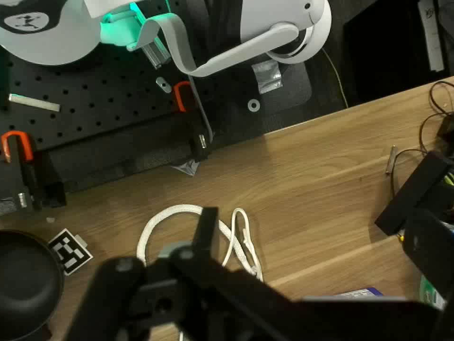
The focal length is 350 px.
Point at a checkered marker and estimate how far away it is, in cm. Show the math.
Pixel: (68, 245)
Opposite edges: (59, 233), (80, 266)
Apparent span = sqrt((80 - 59)^2 + (266 - 233)^2) = 39 px
True span ≈ 6.8 cm
Distance = focal length * true span / apparent span = 350 * 6.8 / 39 = 61.0 cm
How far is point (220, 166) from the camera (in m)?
0.657
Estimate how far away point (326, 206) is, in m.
0.709
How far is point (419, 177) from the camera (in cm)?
65.5
